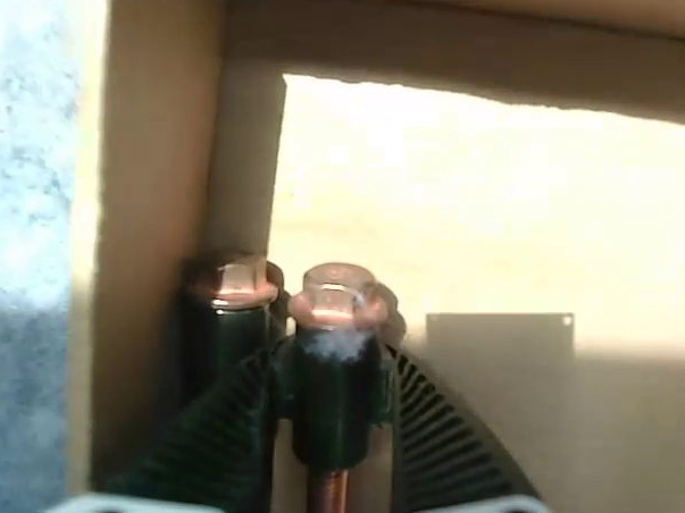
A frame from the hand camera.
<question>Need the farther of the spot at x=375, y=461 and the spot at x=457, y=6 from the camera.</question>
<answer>the spot at x=375, y=461</answer>
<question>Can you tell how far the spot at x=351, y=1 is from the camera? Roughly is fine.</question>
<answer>120 mm</answer>
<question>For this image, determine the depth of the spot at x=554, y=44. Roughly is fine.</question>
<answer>120 mm</answer>
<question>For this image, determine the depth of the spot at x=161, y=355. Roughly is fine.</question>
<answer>112 mm</answer>
